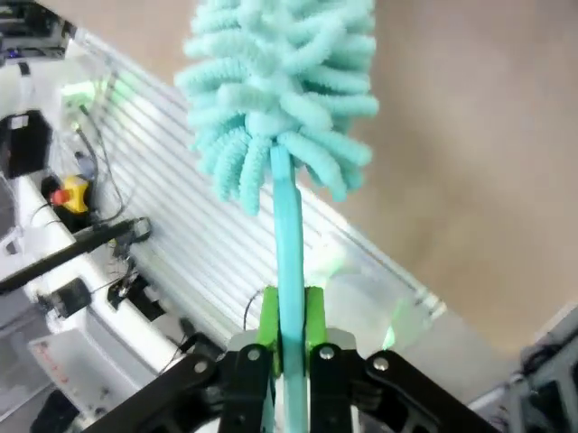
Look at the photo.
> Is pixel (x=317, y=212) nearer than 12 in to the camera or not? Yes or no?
no
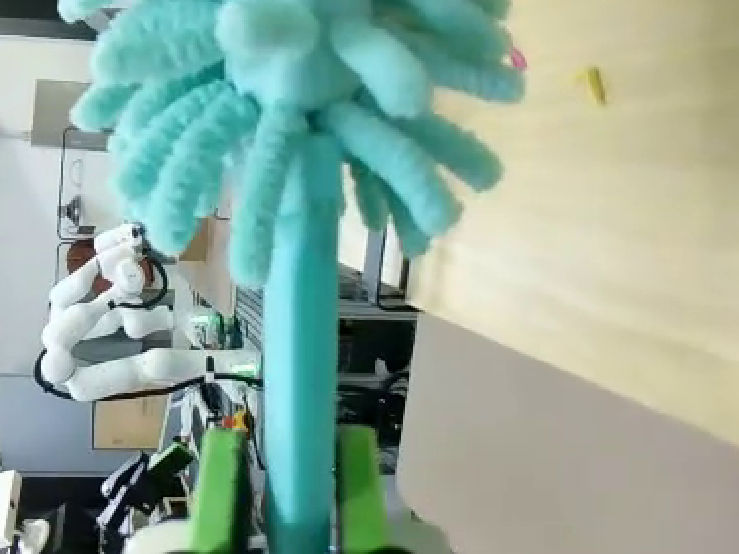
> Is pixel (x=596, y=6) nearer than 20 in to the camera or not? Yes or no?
yes
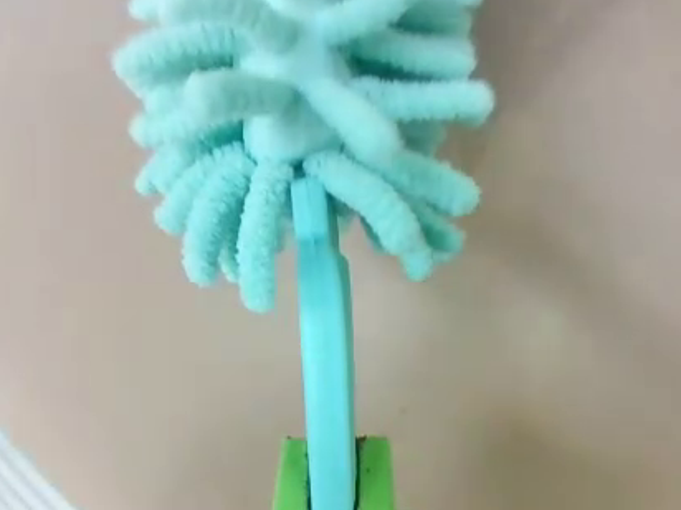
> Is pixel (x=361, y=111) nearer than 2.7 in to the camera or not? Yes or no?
no
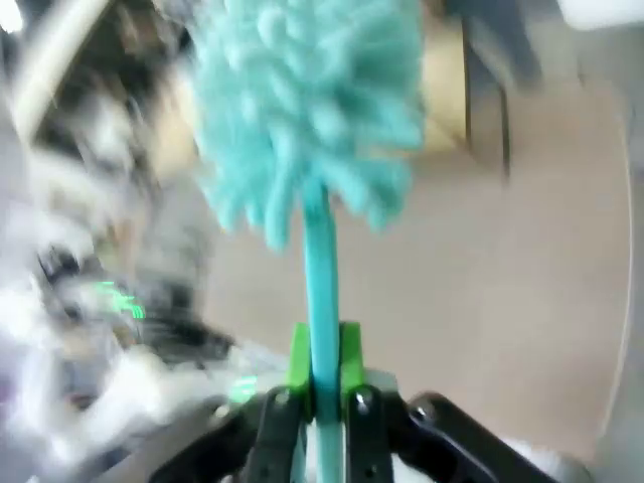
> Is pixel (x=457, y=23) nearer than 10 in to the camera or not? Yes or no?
no
